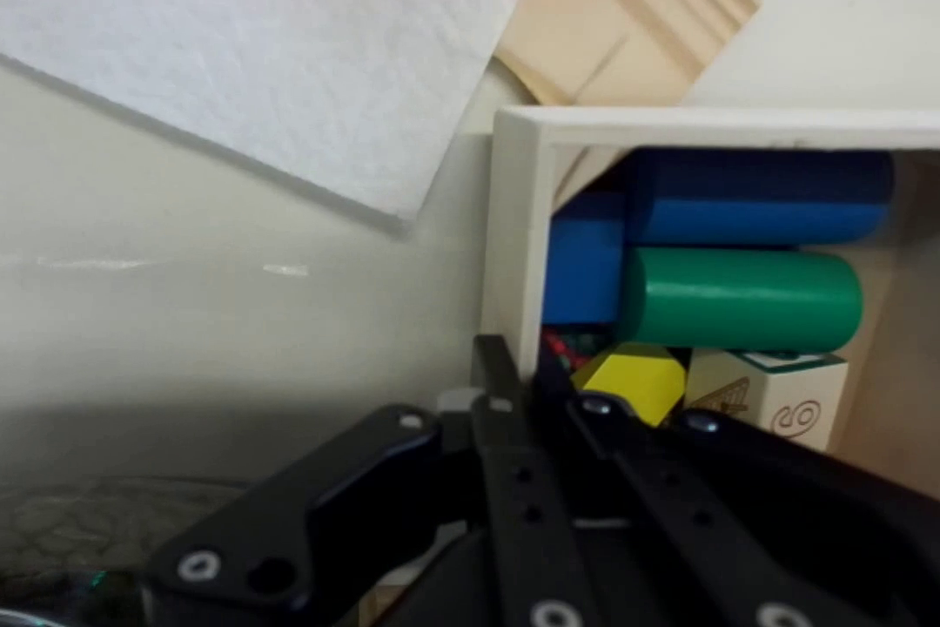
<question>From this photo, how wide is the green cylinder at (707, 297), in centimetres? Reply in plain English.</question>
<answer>The width of the green cylinder at (707, 297) is 2.7 cm.</answer>
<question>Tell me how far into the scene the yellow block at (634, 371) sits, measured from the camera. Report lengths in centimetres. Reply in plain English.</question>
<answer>In this image, the depth of the yellow block at (634, 371) is roughly 18.6 cm.</answer>
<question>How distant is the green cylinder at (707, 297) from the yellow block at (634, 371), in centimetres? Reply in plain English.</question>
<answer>The actual distance between the yellow block at (634, 371) and the green cylinder at (707, 297) is close to 3.0 cm.</answer>
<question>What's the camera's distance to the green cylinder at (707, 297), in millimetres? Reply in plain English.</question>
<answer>Seen from the camera, the green cylinder at (707, 297) lies at a depth of 168 mm.</answer>
